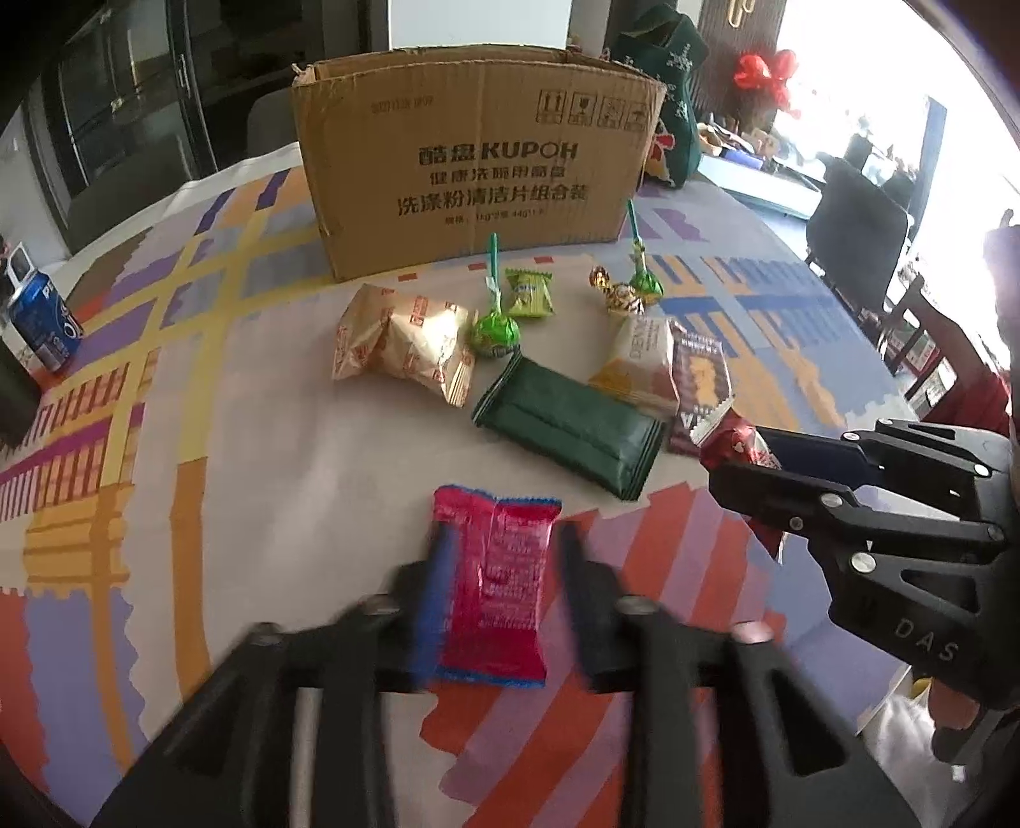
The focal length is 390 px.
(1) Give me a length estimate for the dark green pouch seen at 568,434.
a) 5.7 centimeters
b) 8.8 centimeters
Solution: b) 8.8 centimeters
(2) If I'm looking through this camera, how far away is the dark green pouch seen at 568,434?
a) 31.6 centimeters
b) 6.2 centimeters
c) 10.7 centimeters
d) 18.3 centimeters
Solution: d) 18.3 centimeters
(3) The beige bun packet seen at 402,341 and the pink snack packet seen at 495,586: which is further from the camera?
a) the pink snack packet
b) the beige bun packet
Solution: b) the beige bun packet
